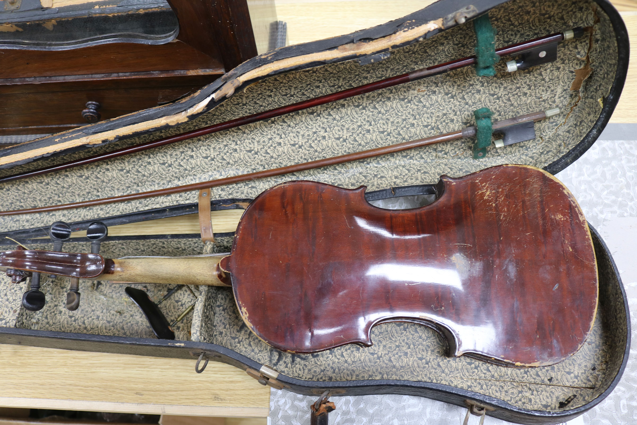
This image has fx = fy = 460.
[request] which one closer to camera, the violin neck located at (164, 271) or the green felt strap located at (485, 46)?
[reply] green felt strap
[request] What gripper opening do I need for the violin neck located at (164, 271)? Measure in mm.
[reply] 24
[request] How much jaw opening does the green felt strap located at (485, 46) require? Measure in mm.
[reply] 17
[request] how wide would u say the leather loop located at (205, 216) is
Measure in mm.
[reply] 11
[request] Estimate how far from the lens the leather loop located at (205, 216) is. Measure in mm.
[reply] 507
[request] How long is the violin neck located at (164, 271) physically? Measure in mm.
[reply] 127
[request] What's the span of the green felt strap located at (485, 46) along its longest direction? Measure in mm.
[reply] 53
